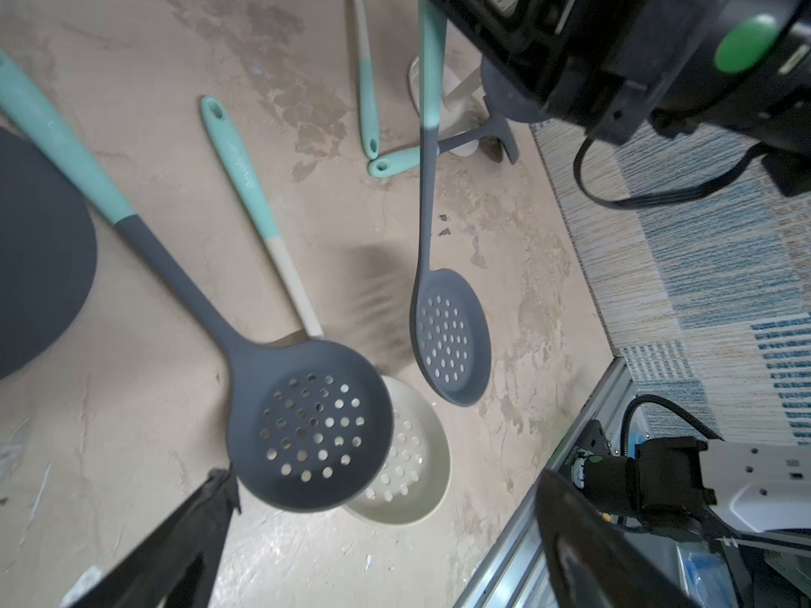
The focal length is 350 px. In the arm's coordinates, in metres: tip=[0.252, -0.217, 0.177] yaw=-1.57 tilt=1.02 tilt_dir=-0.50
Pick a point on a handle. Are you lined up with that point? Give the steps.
Handle: pixel (14, 92)
Where the gripper would land if lowered straight down: (233, 458)
Gap right in the image: about -0.136 m
Gap up in the image: about 0.167 m
Image right, in the arm's axes = (cos(yaw), sin(yaw)) = (cos(-1.57), sin(-1.57)) = (0.001, -1.000)
Image up, in the arm's axes = (-sin(yaw), cos(yaw)) = (1.000, 0.001)
Move = gap right * image right + gap up * image up = -0.136 * (0.001, -1.000) + 0.167 * (1.000, 0.001) = (0.167, 0.136) m
Goal = tip + move = (0.252, -0.217) + (0.167, 0.136) = (0.419, -0.081) m
Length of the move = sqrt(0.167^2 + 0.136^2) = 0.215 m
Lined up (within 0.02 m)? 0.215 >= 0.02, so no
